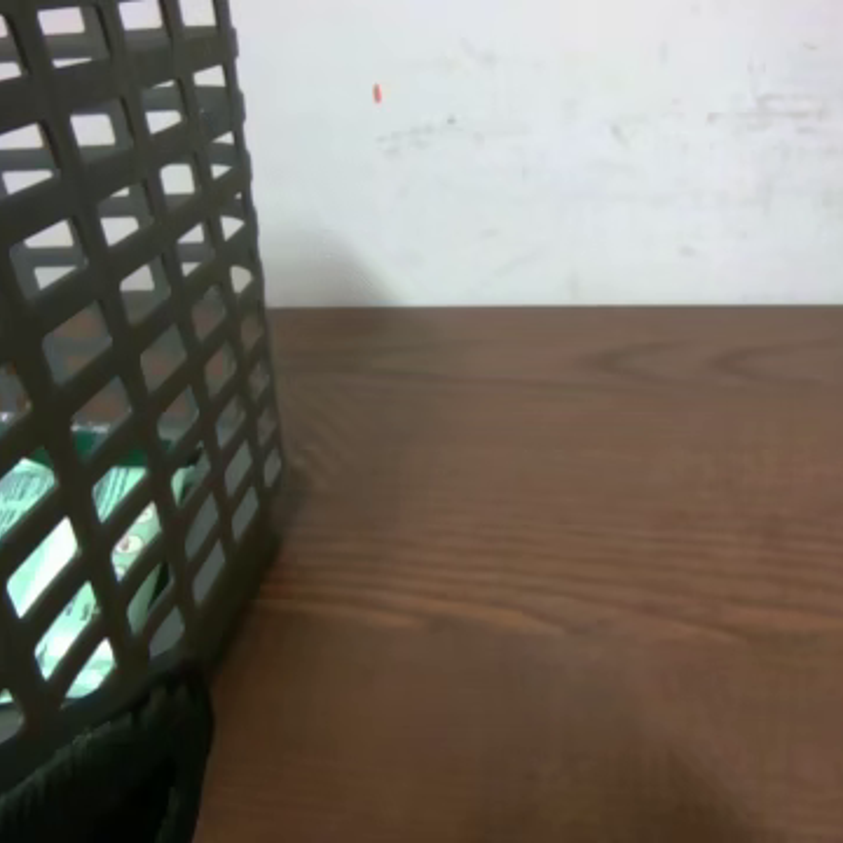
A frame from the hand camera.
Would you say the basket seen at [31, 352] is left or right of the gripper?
left
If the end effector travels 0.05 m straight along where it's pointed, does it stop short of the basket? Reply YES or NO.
YES
